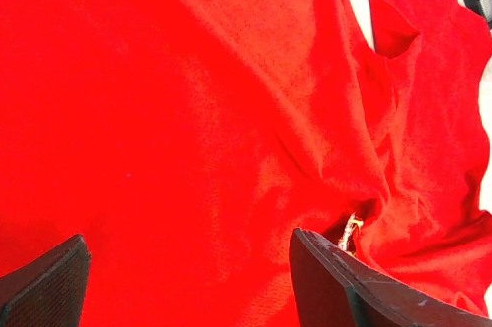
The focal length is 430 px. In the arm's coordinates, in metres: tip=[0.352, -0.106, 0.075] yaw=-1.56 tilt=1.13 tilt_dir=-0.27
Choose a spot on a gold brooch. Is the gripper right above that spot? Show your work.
Gold brooch: pixel (351, 230)
Spot straight below the gripper: (131, 248)
Error right in the picture ~ 0.131 m
Error up in the picture ~ 0.014 m
Picture right, in the arm's axes = (cos(yaw), sin(yaw)) = (cos(-1.56), sin(-1.56)) = (0.011, -1.000)
Picture up, in the arm's axes = (-sin(yaw), cos(yaw)) = (1.000, 0.011)
Move = error right * picture right + error up * picture up = 0.131 * (0.011, -1.000) + 0.014 * (1.000, 0.011) = (0.015, -0.131) m
Target = tip + move = (0.352, -0.106) + (0.015, -0.131) = (0.367, -0.237) m
Length of the move = sqrt(0.015**2 + (-0.131)**2) = 0.132 m
Lined up (within 0.02 m)? 0.132 >= 0.02, so no
